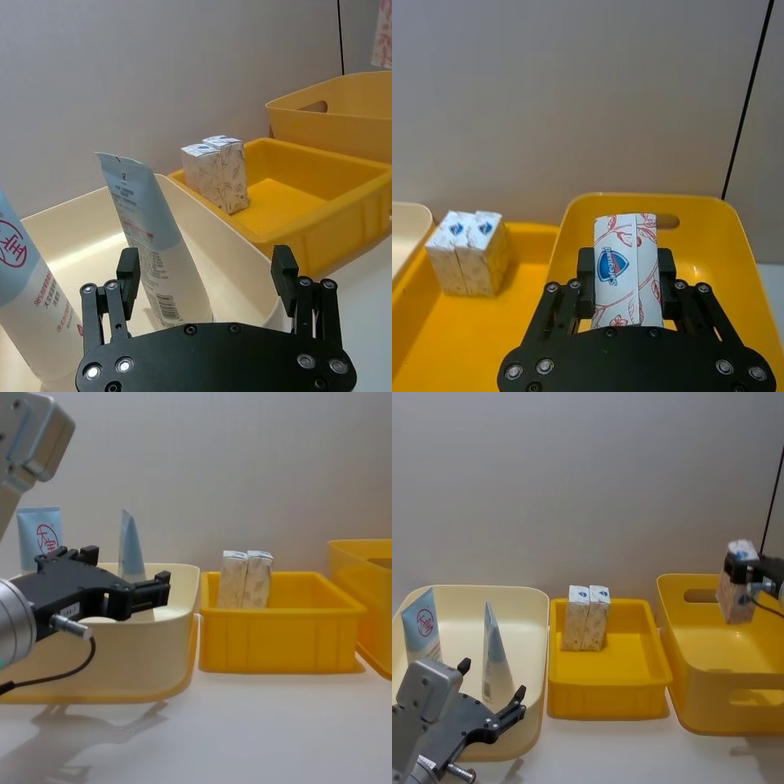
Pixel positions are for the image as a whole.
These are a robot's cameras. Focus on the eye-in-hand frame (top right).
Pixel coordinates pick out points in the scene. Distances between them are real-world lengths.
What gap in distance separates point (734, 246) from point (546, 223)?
252 mm

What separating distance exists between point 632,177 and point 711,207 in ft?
0.346

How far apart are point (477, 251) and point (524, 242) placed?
8.3 cm

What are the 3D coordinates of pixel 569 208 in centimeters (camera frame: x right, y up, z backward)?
(-2.3, -1.5, -38.9)

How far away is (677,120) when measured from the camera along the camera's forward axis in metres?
0.336

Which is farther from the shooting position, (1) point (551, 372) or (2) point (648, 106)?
(2) point (648, 106)

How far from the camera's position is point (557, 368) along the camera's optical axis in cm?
11.0

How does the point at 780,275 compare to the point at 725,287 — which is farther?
the point at 780,275

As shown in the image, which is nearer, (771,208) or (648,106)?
(648,106)

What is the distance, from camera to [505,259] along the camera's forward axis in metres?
0.444

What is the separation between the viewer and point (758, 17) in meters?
0.264

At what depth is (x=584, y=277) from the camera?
15.4 cm

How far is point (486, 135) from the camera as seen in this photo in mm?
383

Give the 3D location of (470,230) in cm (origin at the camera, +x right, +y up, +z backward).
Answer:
(-13.8, -4.1, -38.7)

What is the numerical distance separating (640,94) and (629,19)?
71mm

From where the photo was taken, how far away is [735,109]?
318mm

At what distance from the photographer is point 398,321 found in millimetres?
364

